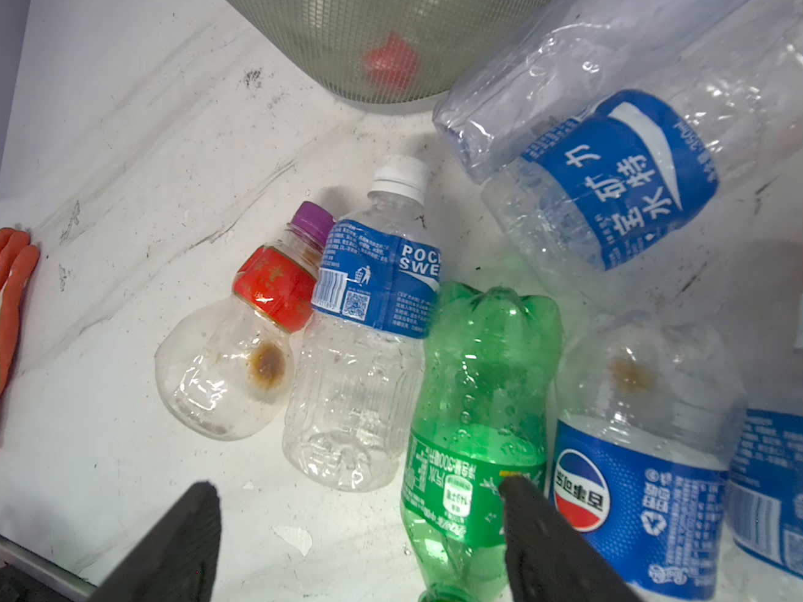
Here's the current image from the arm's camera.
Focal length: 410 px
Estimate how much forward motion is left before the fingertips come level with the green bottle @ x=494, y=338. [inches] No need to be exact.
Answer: about 3 in
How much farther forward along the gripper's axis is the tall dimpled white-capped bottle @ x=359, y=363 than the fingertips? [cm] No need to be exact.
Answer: about 10 cm
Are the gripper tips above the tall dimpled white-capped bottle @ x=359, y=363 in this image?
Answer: no
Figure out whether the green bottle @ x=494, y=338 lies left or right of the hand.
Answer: right
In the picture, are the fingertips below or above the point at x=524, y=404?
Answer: below
